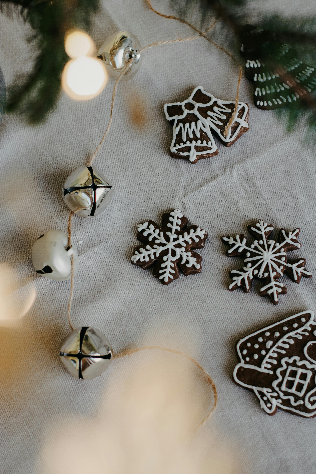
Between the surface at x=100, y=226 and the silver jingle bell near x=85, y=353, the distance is 10.0 centimetres.
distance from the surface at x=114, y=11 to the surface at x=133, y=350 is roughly 28.2 centimetres
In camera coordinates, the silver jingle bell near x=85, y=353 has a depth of 33.4 centimetres.
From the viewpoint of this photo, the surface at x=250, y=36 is 38.1 centimetres away.
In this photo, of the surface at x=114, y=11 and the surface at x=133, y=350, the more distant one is the surface at x=114, y=11.
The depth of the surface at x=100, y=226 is 38.1 centimetres.
